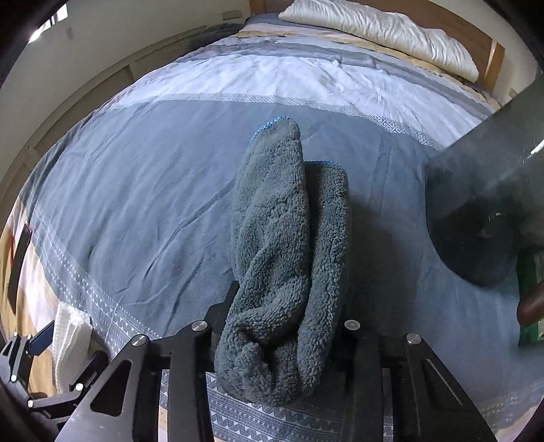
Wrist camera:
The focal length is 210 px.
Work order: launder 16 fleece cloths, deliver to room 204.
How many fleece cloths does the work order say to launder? 16 fleece cloths
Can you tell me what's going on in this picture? A folded grey fuzzy cloth lies on a bed with a blue-grey striped cover, with black gripper fingers in front of it and a white pillow at the far end.
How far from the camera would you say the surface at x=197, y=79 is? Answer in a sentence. Relative to the camera, the surface at x=197, y=79 sits at a depth of 11.1 in.
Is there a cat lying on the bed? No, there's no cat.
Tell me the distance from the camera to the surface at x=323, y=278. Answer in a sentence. From the lens, the surface at x=323, y=278 is about 2.6 in away.
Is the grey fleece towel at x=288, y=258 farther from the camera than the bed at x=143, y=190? no
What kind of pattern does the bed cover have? Wide stripes
